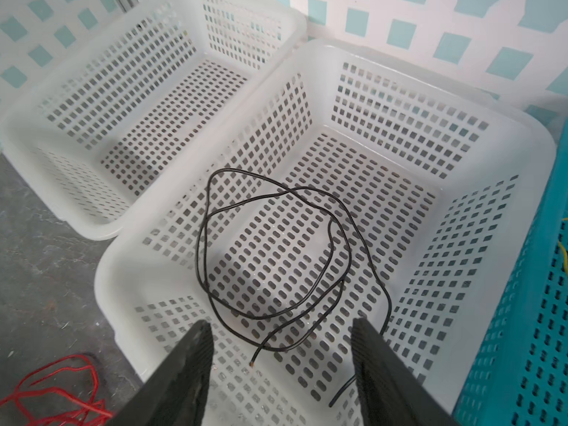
Distance from the claw tips to the teal basket near column 554, row 372 is estimated at 30.4 centimeters.
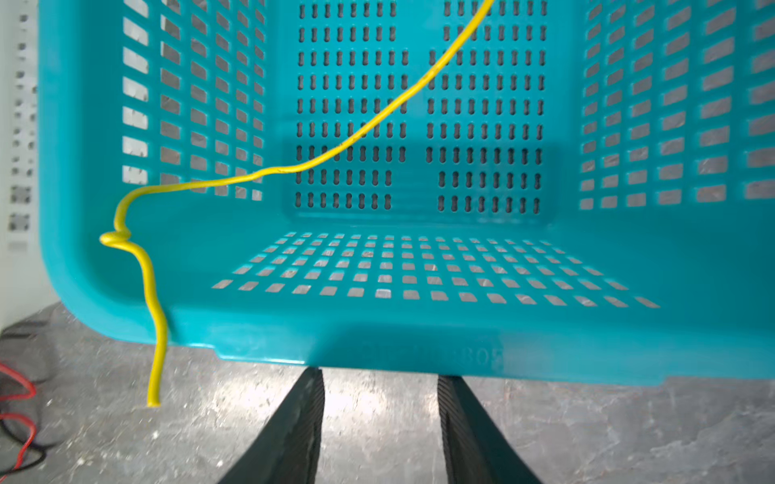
Distance from the claw tips to the teal basket near column 539, row 230 is estimated at 14.6 centimeters.
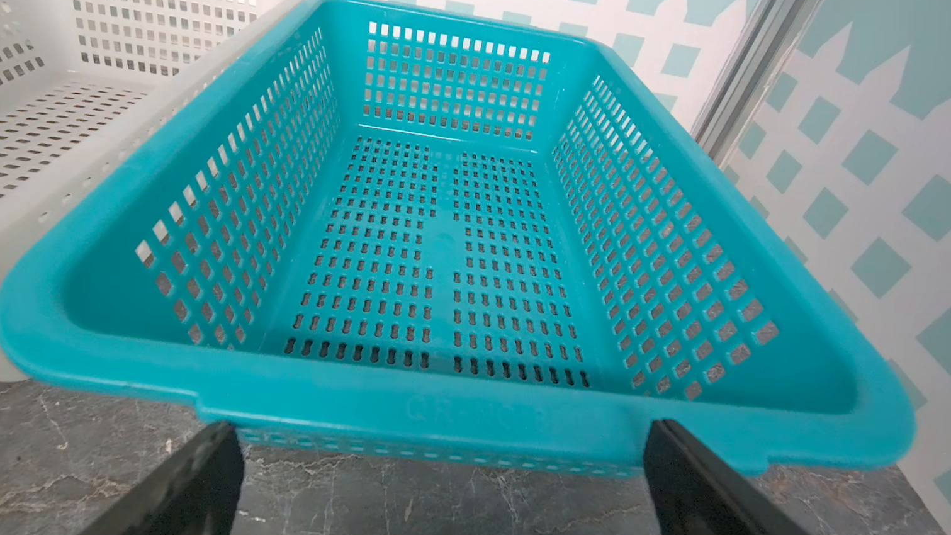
Distance from the claw tips to the teal basket near column 425, row 249 is estimated at 20.5 centimeters.
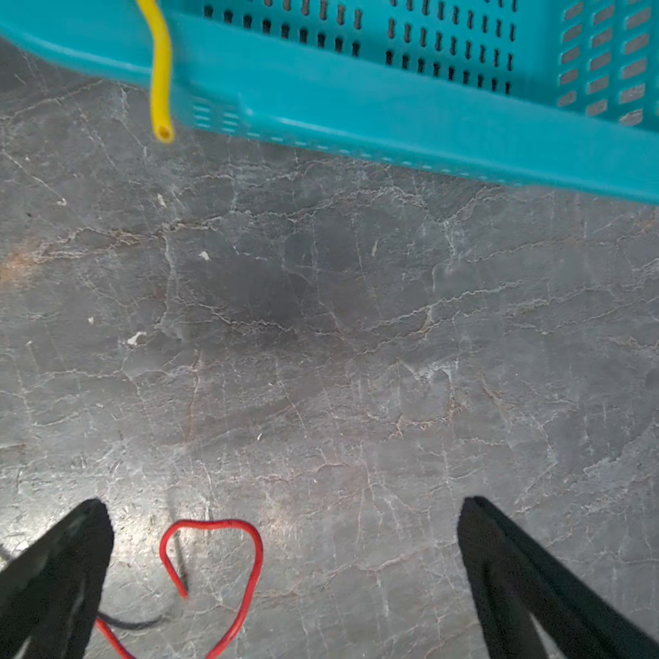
Distance from the claw tips to the teal basket near column 658, row 101 is estimated at 22.1 centimeters.
